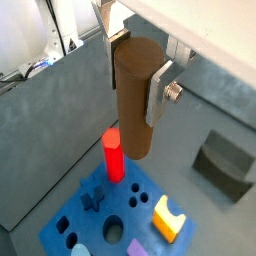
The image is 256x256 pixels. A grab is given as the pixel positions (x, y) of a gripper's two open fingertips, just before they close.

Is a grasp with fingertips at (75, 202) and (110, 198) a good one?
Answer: Yes

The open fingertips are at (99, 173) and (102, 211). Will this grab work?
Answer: No

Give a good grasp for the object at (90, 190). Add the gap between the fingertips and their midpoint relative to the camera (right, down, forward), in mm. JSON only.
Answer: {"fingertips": [[83, 177], [102, 213]], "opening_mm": 79, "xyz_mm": [-70, 104, 333]}

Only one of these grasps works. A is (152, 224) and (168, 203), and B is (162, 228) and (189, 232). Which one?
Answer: A

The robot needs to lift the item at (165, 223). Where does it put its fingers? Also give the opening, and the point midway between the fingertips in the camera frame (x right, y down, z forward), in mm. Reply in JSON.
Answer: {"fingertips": [[155, 237], [172, 205]], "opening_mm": 61, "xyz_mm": [77, 133, 303]}

